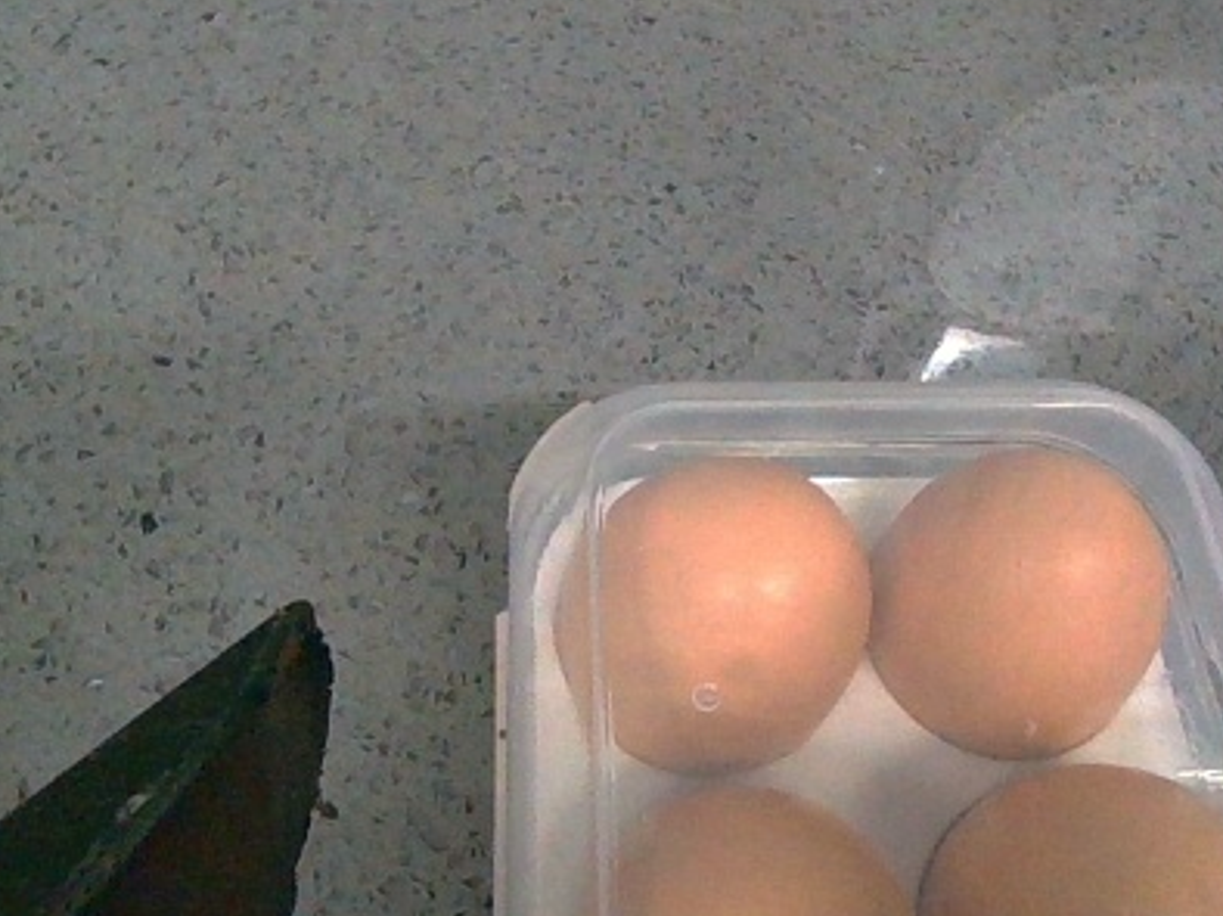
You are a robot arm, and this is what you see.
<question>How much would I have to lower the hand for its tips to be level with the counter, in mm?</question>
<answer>103 millimetres.</answer>
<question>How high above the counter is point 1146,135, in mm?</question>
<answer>0 millimetres.</answer>
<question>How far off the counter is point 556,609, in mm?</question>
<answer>51 millimetres.</answer>
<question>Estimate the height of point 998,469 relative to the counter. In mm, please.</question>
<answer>59 millimetres.</answer>
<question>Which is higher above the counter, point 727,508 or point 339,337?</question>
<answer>Point 727,508.</answer>
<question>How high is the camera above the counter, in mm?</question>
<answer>195 millimetres.</answer>
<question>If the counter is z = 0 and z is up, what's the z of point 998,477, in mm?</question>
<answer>59 millimetres.</answer>
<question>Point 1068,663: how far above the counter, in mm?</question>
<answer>52 millimetres.</answer>
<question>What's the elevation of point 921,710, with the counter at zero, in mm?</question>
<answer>44 millimetres.</answer>
